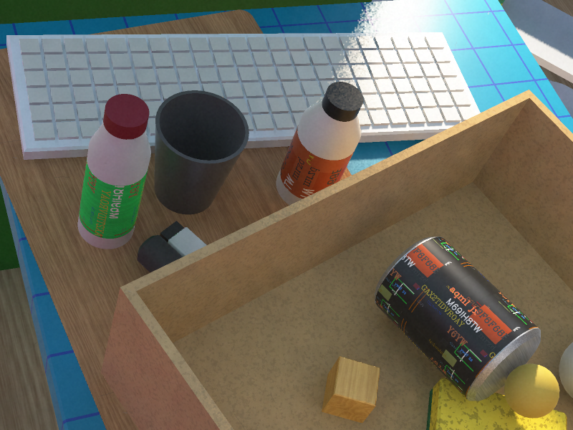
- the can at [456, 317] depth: 0.686 meters
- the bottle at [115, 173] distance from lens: 0.671 meters
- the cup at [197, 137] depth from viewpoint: 0.788 meters
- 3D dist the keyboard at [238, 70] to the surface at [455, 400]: 0.358 meters
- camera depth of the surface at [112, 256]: 0.745 meters
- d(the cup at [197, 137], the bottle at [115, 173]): 0.131 meters
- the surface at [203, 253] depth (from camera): 0.623 meters
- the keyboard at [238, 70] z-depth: 0.875 meters
